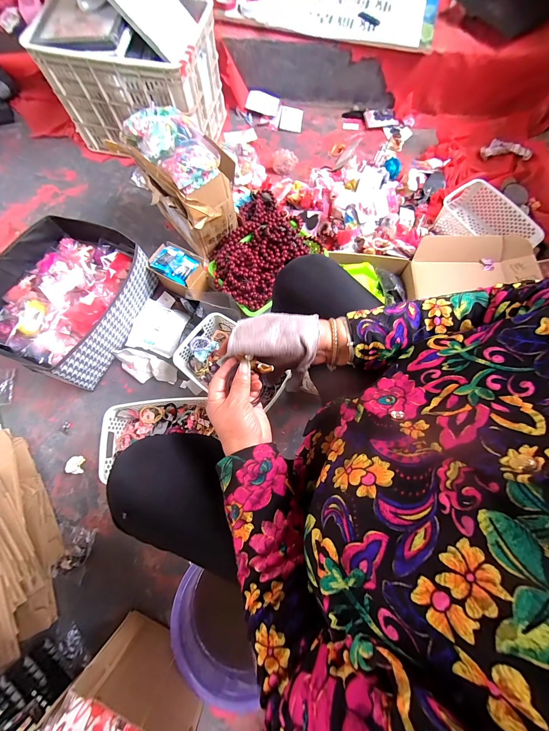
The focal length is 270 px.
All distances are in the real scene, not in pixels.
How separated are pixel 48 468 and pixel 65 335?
1.211ft

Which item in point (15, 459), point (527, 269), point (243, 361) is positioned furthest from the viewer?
point (527, 269)

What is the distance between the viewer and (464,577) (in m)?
0.14

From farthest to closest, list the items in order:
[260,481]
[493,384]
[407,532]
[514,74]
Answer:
1. [514,74]
2. [260,481]
3. [493,384]
4. [407,532]

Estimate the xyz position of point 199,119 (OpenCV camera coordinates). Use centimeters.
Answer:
(-26.4, -87.1, 96.6)

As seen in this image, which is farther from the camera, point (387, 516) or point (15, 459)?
point (15, 459)

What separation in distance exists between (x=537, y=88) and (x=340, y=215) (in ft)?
3.18

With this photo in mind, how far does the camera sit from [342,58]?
1068 mm

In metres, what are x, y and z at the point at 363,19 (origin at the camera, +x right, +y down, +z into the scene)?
(0.338, -1.317, 1.039)

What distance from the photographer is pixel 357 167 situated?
1.06 m

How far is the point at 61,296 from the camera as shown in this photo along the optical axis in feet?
2.43

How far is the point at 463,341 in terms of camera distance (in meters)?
0.24

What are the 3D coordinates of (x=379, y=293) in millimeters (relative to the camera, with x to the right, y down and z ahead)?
(332, -228, 867)

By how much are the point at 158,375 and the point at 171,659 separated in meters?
0.63

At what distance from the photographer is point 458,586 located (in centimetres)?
14.1

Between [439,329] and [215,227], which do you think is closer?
[439,329]

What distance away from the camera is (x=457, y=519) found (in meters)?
0.15

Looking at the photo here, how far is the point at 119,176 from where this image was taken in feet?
3.55

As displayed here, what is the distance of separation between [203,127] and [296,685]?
1.41 meters

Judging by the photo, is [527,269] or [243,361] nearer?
[243,361]

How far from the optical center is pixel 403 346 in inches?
12.90

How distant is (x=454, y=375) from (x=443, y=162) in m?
1.20

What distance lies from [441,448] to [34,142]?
1.78 m
